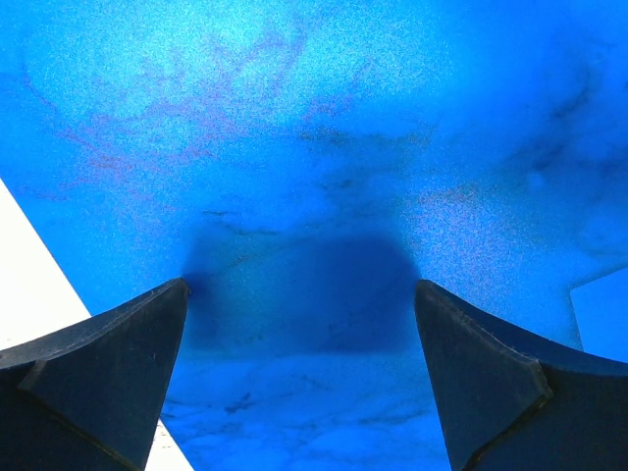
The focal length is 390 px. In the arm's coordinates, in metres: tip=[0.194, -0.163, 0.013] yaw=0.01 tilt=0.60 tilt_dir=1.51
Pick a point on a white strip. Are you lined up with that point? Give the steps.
White strip: at (40, 303)
Going straight down, the gripper lands at: (299, 284)
Gap right in the picture ≈ -0.103 m
Gap up in the picture ≈ -0.007 m
Picture right, in the arm's axes = (cos(yaw), sin(yaw)) = (cos(0.01), sin(0.01)) = (1.000, 0.010)
Picture up, in the arm's axes = (-sin(yaw), cos(yaw)) = (-0.010, 1.000)
Move = gap right * picture right + gap up * picture up = -0.103 * (1.000, 0.010) + (-0.007) * (-0.010, 1.000) = (-0.103, -0.008) m
New position = tip + move = (0.194, -0.163) + (-0.103, -0.008) = (0.091, -0.171) m
Length of the move = sqrt((-0.103)^2 + (-0.008)^2) = 0.103 m
Lined up (within 0.02 m)? 0.103 >= 0.02, so no
